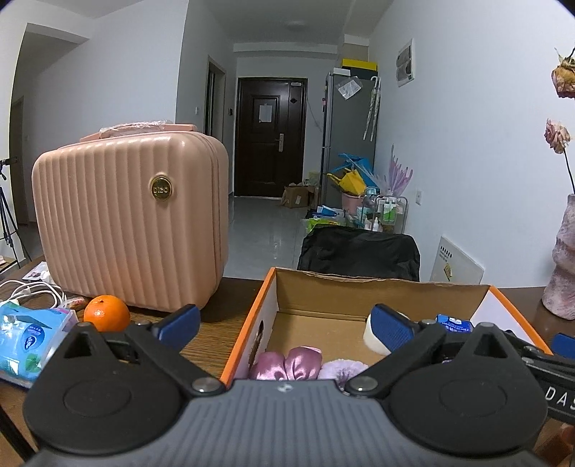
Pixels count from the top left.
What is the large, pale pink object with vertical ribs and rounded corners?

It is a hard-shell suitcase.

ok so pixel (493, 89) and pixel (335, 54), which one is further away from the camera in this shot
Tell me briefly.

Pixel (335, 54), it's more distant.

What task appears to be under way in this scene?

The gripper appears to be placing items into, or removing them from, an open cardboard box.

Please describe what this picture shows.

The picture shows dark gripper jaws in front of an open cardboard box holding assorted items on a dark wooden surface, with a pink ribbed suitcase, a round orange object and a blue packet to the left and a room with a dark door in the background.

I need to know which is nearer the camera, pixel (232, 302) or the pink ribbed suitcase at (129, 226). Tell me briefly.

The pink ribbed suitcase at (129, 226) is the nearer one.

